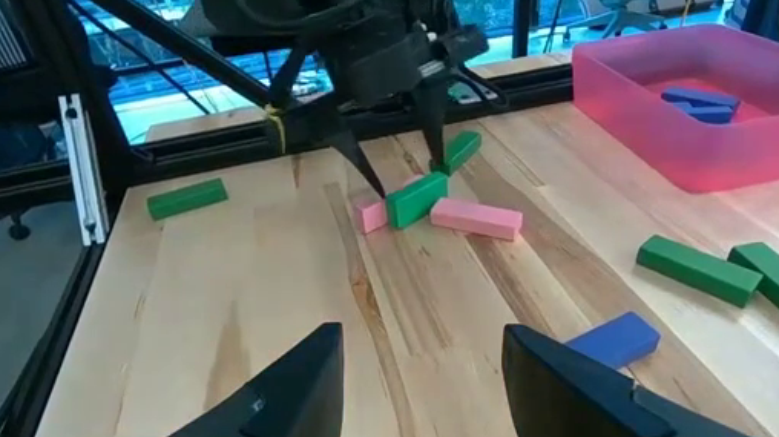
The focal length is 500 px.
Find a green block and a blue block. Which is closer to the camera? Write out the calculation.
Green block: pixel (713, 275), depth ≈ 33.4 cm
Blue block: pixel (618, 342), depth ≈ 29.8 cm
Compare the depths: 29.8 < 33.4
Answer: blue block
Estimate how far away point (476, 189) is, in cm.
47.7
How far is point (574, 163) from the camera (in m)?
0.499
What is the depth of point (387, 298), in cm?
36.9
